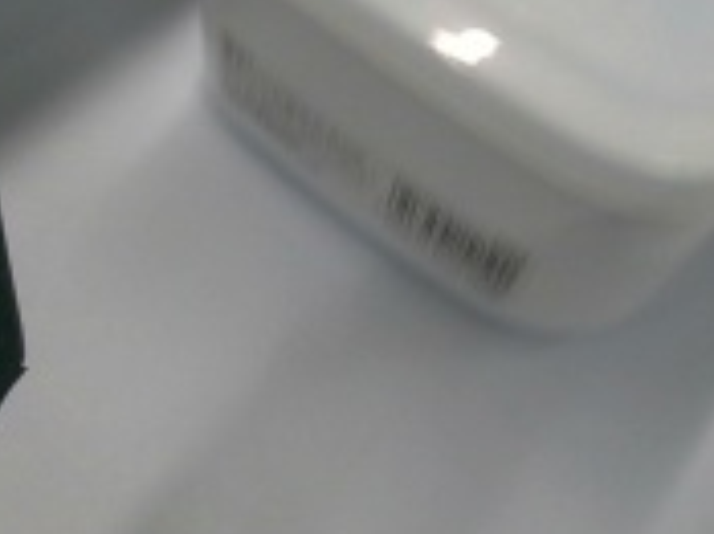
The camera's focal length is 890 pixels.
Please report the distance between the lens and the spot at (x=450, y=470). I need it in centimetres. 15.8 centimetres
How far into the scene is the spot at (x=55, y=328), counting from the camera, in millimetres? 160 millimetres
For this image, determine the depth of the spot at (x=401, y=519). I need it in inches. 6.0 inches
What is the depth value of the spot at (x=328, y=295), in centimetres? 17.1 centimetres
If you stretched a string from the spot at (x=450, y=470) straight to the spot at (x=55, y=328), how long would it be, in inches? 3.0 inches
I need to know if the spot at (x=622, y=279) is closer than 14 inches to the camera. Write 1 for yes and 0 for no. 1
